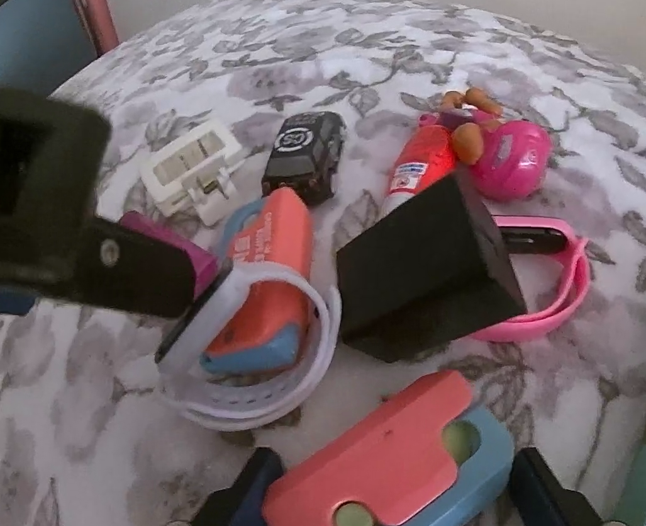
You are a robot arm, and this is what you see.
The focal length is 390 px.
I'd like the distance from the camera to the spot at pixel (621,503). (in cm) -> 7.6
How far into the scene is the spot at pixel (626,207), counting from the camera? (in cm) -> 15.1
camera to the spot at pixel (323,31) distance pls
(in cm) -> 34.7
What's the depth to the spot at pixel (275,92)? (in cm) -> 26.5
